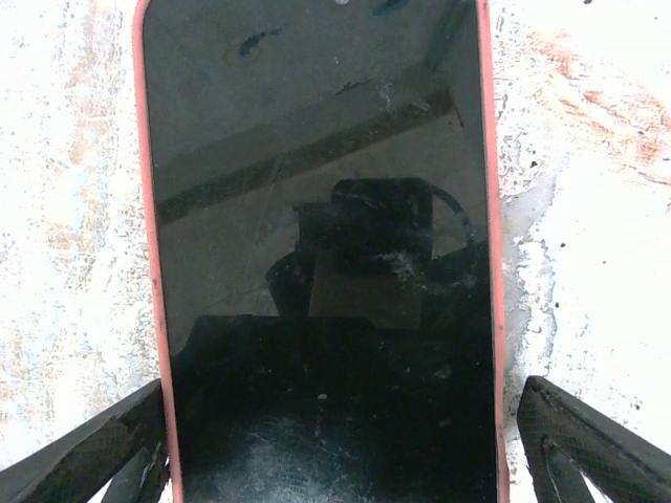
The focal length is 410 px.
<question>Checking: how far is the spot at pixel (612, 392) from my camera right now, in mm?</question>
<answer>Estimated at 96 millimetres.</answer>
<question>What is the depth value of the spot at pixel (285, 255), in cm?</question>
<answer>The camera is 8.4 centimetres from the spot at pixel (285, 255).</answer>
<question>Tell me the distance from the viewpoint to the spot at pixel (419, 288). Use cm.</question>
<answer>Maybe 8.4 centimetres.</answer>
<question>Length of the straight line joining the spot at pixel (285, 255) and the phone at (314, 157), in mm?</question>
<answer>Looks like 21 millimetres.</answer>
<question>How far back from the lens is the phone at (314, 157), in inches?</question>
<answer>About 3.3 inches from the camera.</answer>
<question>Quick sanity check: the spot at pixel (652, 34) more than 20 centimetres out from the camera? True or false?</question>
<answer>False.</answer>
